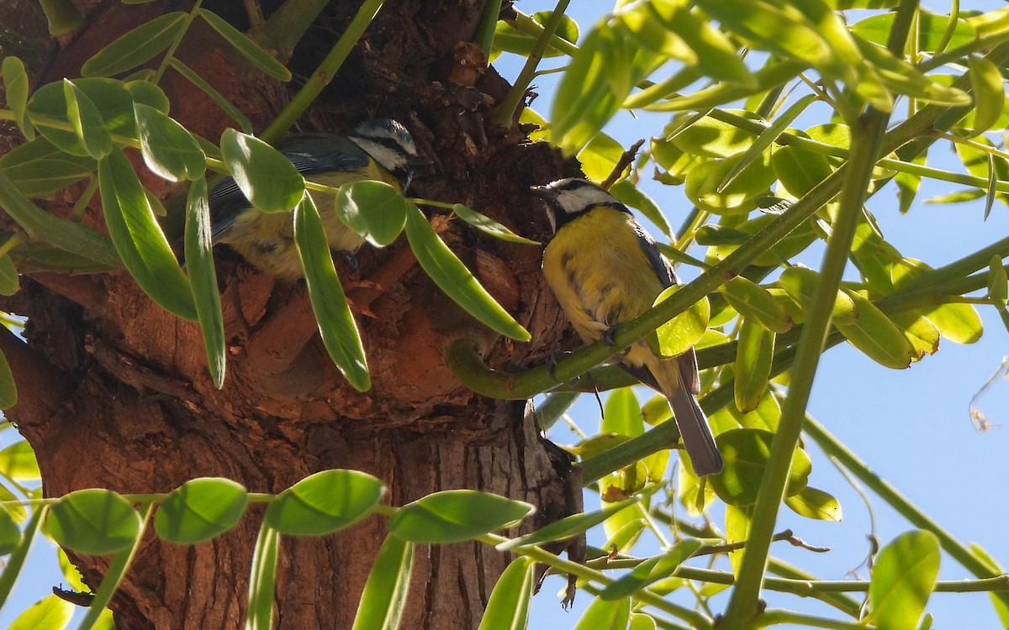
So how far away from us is the surface at (323, 417) in this picture? [cm] Digits only. 40.4
From the camera, how far is the surface at (779, 12)? [cm] Digits only. 24.0
How much distance separates the camera from the blue tit seen at (620, 293)? [cm] Digits only. 51.0
what's the real distance the blue tit seen at (620, 293) to the surface at (323, 417)
[cm] Digits only. 14.2
What's the camera's distance to the surface at (271, 379)? [cm] Digits only. 39.1
Roughly how far is the surface at (271, 379) from the surface at (390, 347) in the actual scene? [cm] Digits only. 3.4
